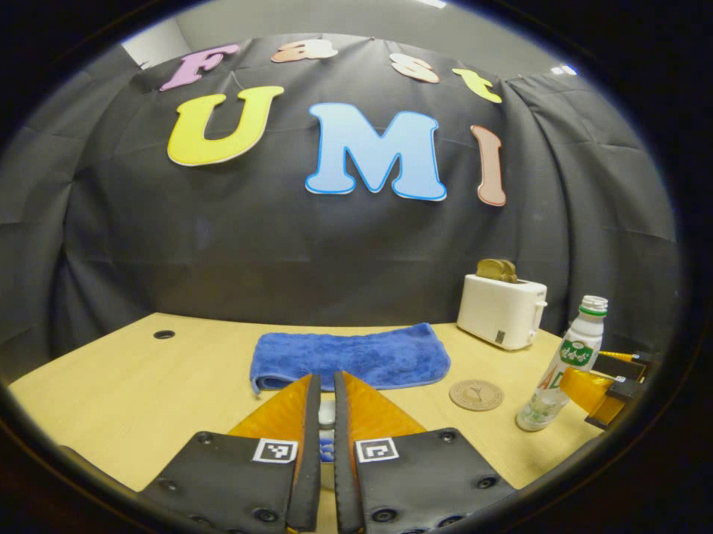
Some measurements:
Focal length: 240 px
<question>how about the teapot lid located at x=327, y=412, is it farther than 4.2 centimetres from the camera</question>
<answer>Yes.</answer>
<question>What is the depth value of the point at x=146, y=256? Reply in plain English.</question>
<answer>The depth of the point at x=146, y=256 is 49.9 centimetres.</answer>
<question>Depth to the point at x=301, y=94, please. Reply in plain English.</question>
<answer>The range from the camera to the point at x=301, y=94 is 54.5 centimetres.</answer>
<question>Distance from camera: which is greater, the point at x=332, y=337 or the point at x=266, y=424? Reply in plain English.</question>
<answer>Out of the point at x=332, y=337 and the point at x=266, y=424, the one further from the camera is the point at x=332, y=337.</answer>
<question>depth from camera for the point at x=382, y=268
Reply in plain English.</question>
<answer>Looking through the camera, the point at x=382, y=268 is about 63.2 centimetres away.</answer>
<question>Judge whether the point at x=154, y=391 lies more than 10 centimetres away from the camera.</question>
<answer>Yes.</answer>
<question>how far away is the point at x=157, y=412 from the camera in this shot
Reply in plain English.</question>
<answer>Measured from the camera, the point at x=157, y=412 is 16.9 centimetres away.</answer>
